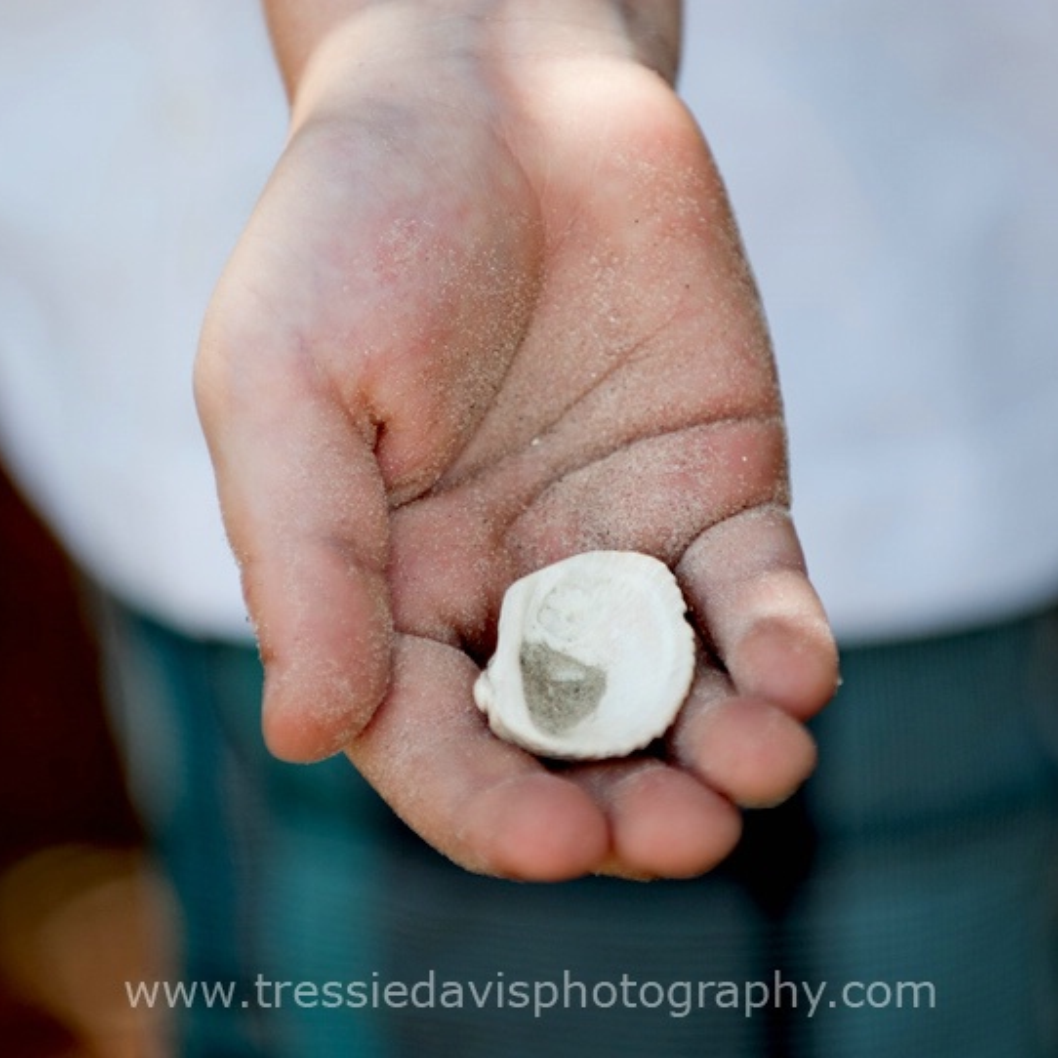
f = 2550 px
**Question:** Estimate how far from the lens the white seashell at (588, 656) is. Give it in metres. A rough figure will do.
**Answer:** approx. 0.31 metres

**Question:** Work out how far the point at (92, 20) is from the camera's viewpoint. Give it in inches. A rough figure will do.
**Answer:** approx. 14 inches

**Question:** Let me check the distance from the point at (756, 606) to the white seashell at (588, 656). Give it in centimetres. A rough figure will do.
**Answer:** approx. 3 centimetres

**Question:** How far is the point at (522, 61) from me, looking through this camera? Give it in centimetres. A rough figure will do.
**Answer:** approx. 31 centimetres

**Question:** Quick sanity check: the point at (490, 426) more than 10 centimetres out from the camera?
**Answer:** yes

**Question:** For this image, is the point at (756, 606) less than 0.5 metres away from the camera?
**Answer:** yes

